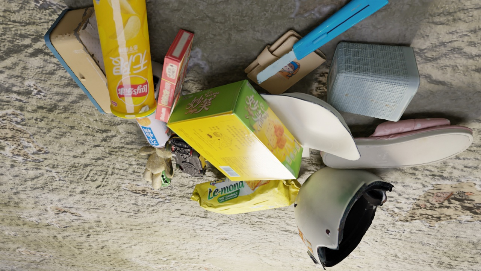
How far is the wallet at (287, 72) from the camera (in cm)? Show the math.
Edges: (263, 88), (318, 48)
True size ≈ 11.2 cm
Size in the image = √((318 − 263)² + (88 − 48)²) = 68 px
Focal length ≈ 340 px
Depth = focal length × true size ÷ size in the image = 340 × 11.2 ÷ 68 = 56.0 cm
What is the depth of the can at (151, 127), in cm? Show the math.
Edges: (147, 115), (164, 146)
True size ≈ 7.1 cm
Size in the image = √((164 − 147)² + (146 − 115)²) = 35 px
Depth = focal length × true size ÷ size in the image = 340 × 7.1 ÷ 35 = 69.0 cm
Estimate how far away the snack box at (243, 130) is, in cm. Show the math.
Edges: (195, 93), (295, 178)
True size ≈ 23.8 cm
Size in the image = √((295 − 195)² + (178 − 93)²) = 131 px
Depth = focal length × true size ÷ size in the image = 340 × 23.8 ÷ 131 = 61.8 cm
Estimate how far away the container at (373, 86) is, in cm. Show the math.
Edges: (327, 81), (420, 81)
True size ≈ 14.3 cm
Size in the image = 420 − 327 = 93 px
Depth = focal length × true size ÷ size in the image = 340 × 14.3 ÷ 93 = 52.3 cm
